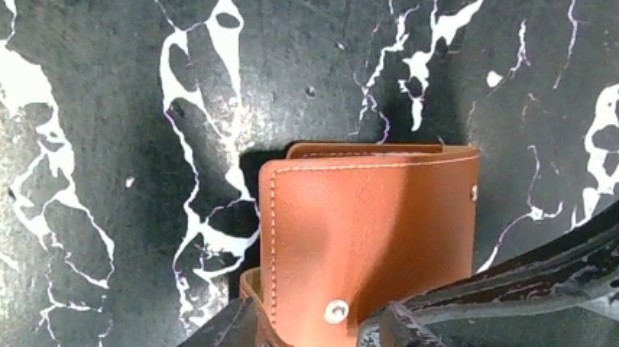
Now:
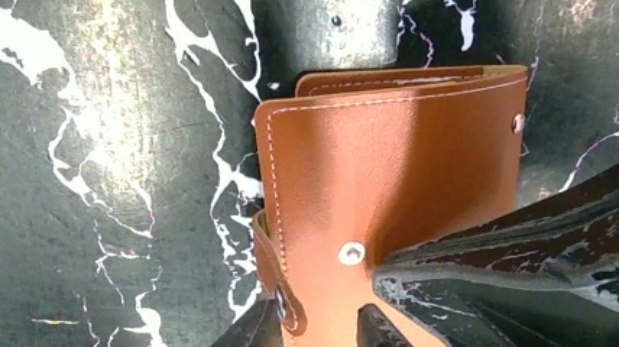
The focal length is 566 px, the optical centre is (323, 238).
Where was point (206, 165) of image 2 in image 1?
[175, 215]
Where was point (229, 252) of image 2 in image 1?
[186, 308]
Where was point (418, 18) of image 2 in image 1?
[379, 99]
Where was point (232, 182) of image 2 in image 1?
[199, 234]
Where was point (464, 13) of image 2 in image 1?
[415, 100]
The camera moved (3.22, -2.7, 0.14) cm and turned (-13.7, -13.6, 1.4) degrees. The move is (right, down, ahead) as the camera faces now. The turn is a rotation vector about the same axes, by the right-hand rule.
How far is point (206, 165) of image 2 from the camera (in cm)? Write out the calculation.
Same point in image 1: (175, 215)
Lens distortion: small
Corrected for the turn = (175, 215) rotated by (13.7, 13.6, -1.4) degrees = (308, 80)
Disparity in x = 308 - 206 = 102 px
Pixels from centre = 308 - 323 = -15 px
Depth = (focal length * move right - pixels from centre * move ahead) / disparity = (566 * 3.22 - (-15) * 0.14) / 102 = (1822.52 - (-2.1)) / 102 = 1824.62 / 102 = 17.9 cm
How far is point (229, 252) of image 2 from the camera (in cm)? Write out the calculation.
Same point in image 1: (186, 308)
Lens distortion: small
Corrected for the turn = (186, 308) rotated by (13.7, 13.6, -1.4) degrees = (324, 173)
Disparity in x = 324 - 229 = 95 px
Pixels from centre = 324 - 323 = 1 px
Depth = (focal length * move right - pixels from centre * move ahead) / disparity = (566 * 3.22 - 1 * 0.14) / 95 = (1822.52 - 0.14) / 95 = 1822.38 / 95 = 19.2 cm
